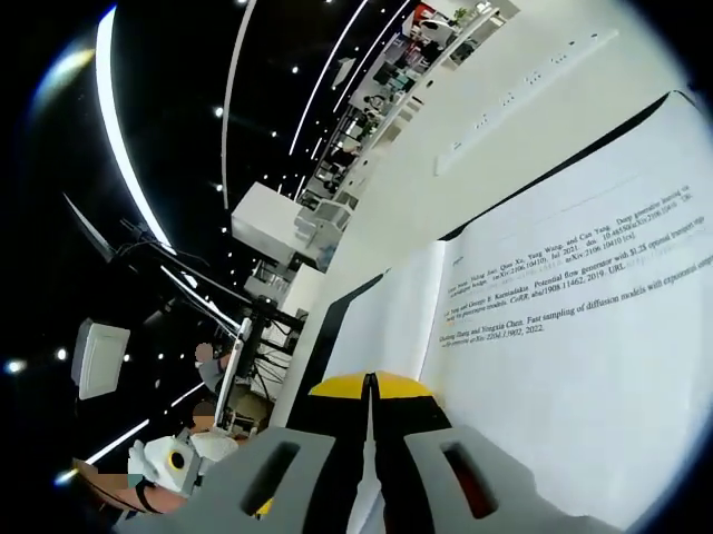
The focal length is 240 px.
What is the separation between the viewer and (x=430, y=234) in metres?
0.188

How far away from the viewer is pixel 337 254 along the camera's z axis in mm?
588

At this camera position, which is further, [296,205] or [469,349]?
[296,205]

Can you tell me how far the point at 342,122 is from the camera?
15.536ft

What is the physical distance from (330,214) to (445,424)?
336.3cm

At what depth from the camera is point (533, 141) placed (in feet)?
0.352

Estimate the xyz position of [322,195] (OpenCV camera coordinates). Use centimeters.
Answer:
(-98.3, -174.2, 509.4)

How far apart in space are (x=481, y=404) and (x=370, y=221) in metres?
0.387

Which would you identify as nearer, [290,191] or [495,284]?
[495,284]

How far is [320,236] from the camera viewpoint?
388.3 centimetres

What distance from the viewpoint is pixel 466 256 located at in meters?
0.114

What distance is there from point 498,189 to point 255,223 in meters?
4.663

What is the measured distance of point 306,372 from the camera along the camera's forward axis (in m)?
0.322

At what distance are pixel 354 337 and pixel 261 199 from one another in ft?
16.071

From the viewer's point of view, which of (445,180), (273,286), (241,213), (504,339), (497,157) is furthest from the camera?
(273,286)

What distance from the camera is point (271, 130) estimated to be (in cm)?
368.4

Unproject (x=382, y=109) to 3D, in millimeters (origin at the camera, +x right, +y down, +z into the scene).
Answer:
(363, -3502, 4196)

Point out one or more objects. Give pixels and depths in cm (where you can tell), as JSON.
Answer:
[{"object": "blank page", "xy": [383, 316], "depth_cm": 17.6}, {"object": "printed page", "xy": [578, 299]}]
